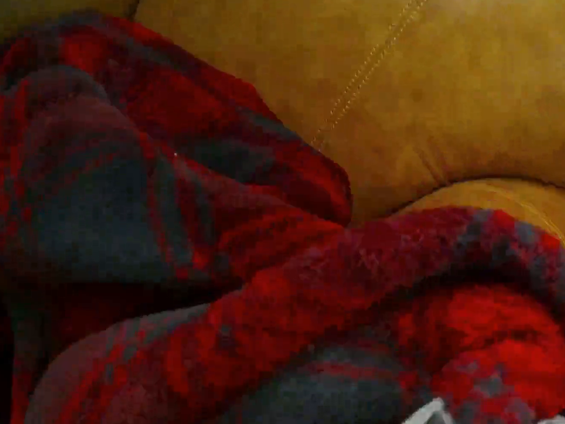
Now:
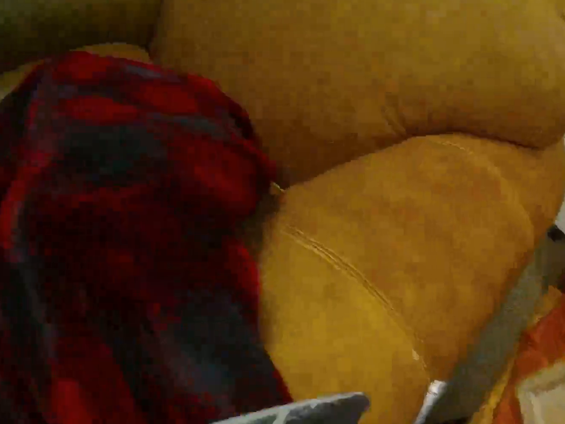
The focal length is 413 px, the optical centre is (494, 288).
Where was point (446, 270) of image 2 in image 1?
hidden
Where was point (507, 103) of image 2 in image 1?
[555, 149]
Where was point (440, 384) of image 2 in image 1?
out of view
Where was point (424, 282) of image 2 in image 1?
hidden
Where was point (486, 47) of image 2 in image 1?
[538, 88]
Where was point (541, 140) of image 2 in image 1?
out of view
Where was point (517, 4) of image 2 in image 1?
out of view
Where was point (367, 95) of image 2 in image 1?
[401, 140]
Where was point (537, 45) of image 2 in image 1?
out of view
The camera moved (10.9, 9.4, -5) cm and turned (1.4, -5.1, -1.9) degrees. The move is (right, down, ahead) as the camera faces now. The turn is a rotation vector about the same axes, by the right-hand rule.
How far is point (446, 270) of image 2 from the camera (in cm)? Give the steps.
Same point in image 1: hidden, so can't triangulate
Estimated depth: about 40.7 cm
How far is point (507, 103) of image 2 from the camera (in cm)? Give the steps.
Same point in image 1: (555, 149)
Lens distortion: small
Without the rotation = (555, 149) rotated by (-1.4, 5.1, 1.9) degrees = (597, 161)
Disparity in x = 597 - 507 = 90 px
Pixels from centre = 597 - 494 = 103 px
Depth = (focal length * move right - pixels from centre * move ahead) / disparity = (413 * 10.9 - 103 * (-5)) / 90 = (4501.7 - (-515)) / 90 = 5016.7 / 90 = 55.7 cm
